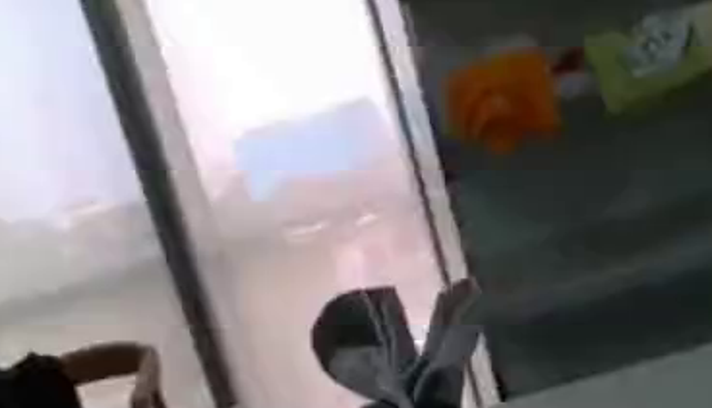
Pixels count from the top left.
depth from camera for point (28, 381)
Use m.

1.577 metres

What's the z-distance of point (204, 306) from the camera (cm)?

180.1 centimetres

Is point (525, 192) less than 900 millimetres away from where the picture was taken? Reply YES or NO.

NO

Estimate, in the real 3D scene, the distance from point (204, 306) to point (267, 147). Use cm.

48.4 centimetres

